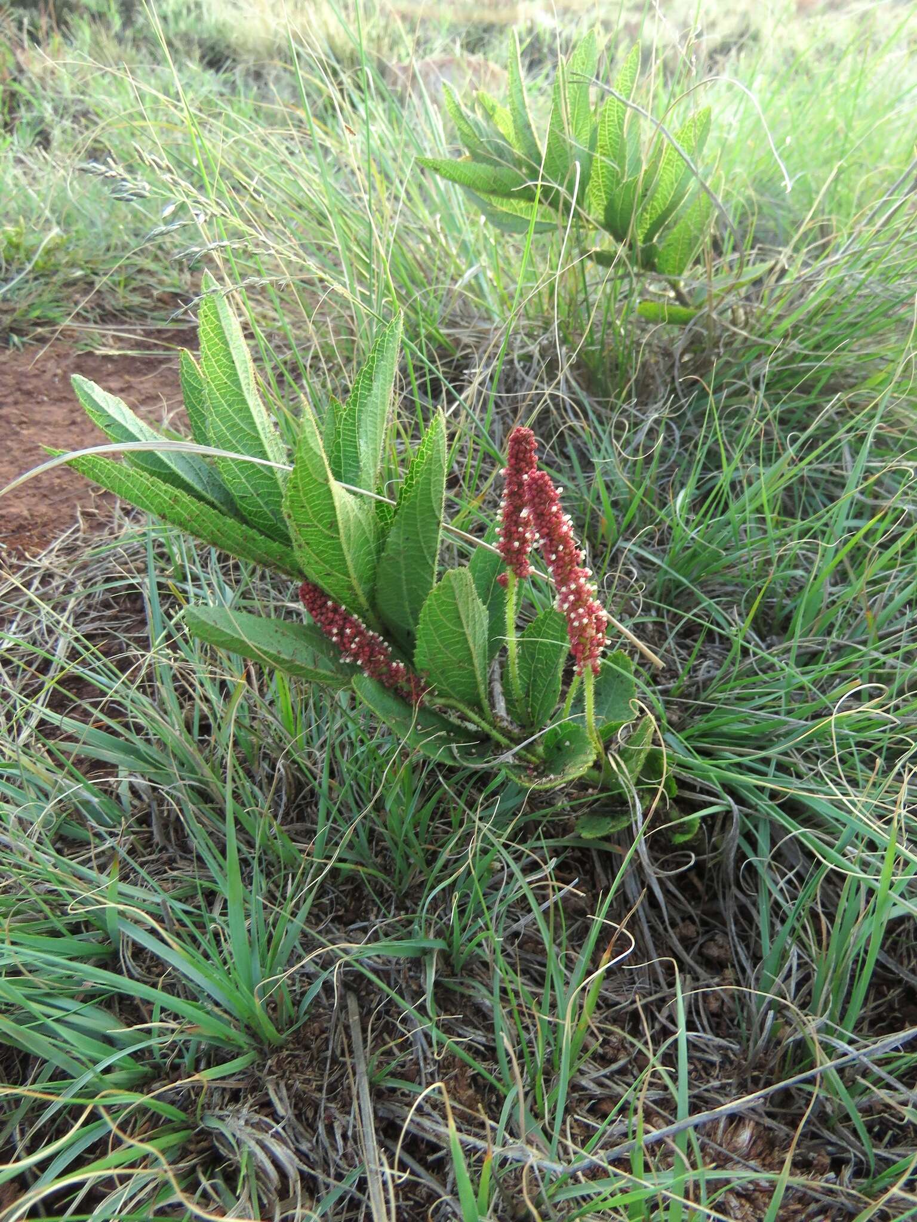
Physically, the red inflorescence cluster at pixel <568, 571> is about 0.084 m in length.
Side to side, the width of the red inflorescence cluster at pixel <568, 571> is about 0.014 m.
Going by longest dimension, the larger of the green leaf at pixel <240, 417> and the pale green stem at pixel <513, 641> is the green leaf.
